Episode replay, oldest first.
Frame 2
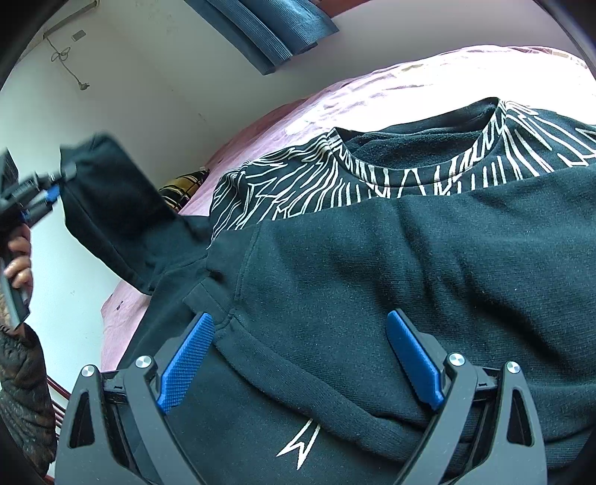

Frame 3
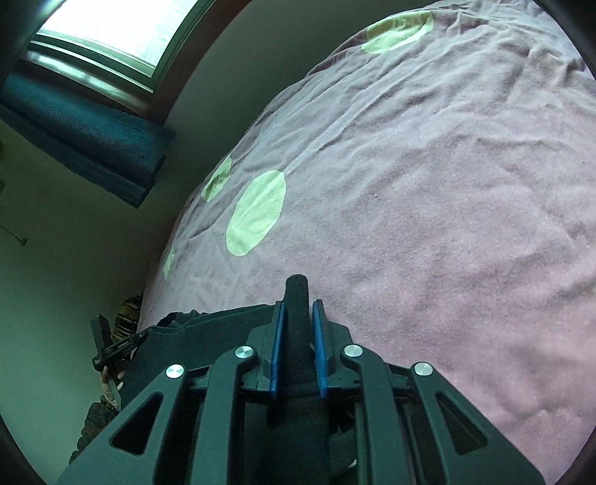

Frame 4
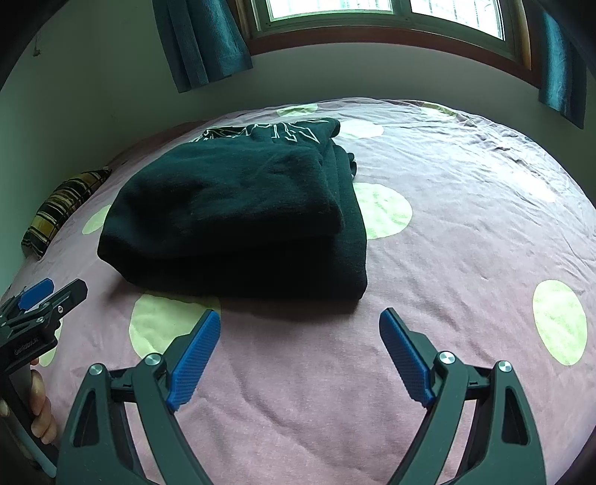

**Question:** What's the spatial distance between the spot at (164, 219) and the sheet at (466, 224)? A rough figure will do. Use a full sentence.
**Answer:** In the real scene, the spot at (164, 219) and the sheet at (466, 224) are separated by 31cm, point to point.

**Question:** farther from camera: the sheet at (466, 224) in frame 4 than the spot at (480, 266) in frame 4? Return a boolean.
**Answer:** true

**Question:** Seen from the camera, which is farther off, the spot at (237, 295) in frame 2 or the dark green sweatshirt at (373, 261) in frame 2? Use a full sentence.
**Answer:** Comparing the dark green sweatshirt at (373, 261) in frame 2 and the spot at (237, 295) in frame 2, the more distant object is the spot at (237, 295) in frame 2.

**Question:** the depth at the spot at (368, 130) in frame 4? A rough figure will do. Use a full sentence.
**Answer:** Looking through the camera, the spot at (368, 130) in frame 4 is about 40cm away.

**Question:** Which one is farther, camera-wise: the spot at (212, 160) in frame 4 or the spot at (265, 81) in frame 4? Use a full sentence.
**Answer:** Between the spot at (212, 160) in frame 4 and the spot at (265, 81) in frame 4, the greater distance from the camera belongs to the spot at (265, 81) in frame 4.

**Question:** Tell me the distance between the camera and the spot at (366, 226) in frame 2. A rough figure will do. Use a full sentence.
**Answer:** The spot at (366, 226) in frame 2 has a depth from the camera of 13cm.

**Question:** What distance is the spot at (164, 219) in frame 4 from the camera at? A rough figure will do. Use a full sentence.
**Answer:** Relative to the camera, the spot at (164, 219) in frame 4 sits at a depth of 18cm.

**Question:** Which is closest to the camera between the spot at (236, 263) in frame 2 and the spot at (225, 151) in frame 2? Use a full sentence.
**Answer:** Between the spot at (236, 263) in frame 2 and the spot at (225, 151) in frame 2, the one closer to the camera is the spot at (236, 263) in frame 2.

